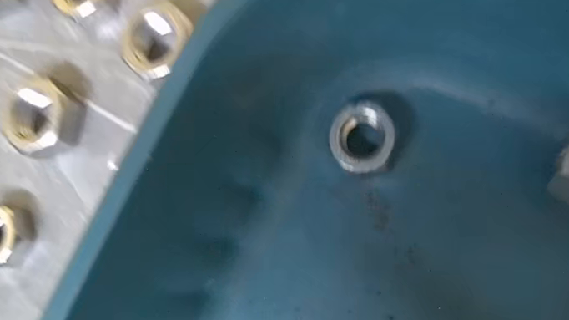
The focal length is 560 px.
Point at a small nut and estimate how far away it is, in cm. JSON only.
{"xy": [361, 137], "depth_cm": 16.6}
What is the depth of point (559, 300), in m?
0.146
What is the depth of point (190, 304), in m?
0.162
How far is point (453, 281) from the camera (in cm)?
15.4
